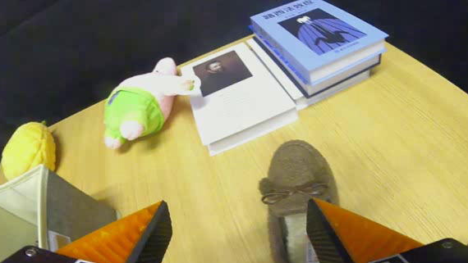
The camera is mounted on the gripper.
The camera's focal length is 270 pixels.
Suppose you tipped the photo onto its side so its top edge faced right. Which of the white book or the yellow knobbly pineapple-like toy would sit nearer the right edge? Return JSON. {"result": "the white book"}
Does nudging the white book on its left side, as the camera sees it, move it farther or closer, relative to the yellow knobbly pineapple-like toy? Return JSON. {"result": "farther"}
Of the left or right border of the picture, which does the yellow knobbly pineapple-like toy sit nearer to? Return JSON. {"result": "left"}
